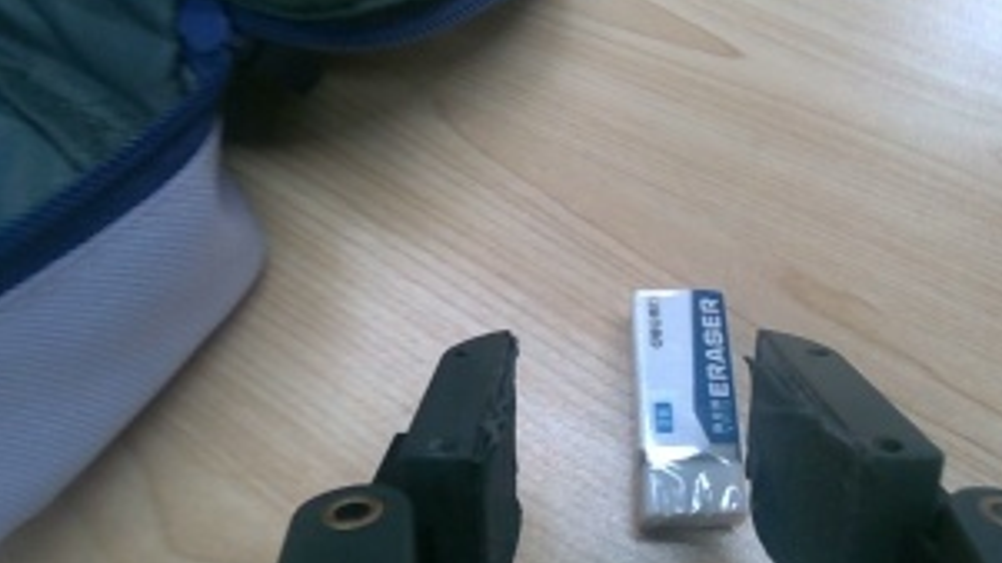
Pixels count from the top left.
- the small eraser end-to-end length: 1.7 inches.
- the blue label seen at x=717, y=411 depth (from camera): 5.0 inches.
- the blue label seen at x=717, y=411 distance from the small eraser seen at x=694, y=488: 0.6 inches.
- the small eraser - width: 0.6 inches.
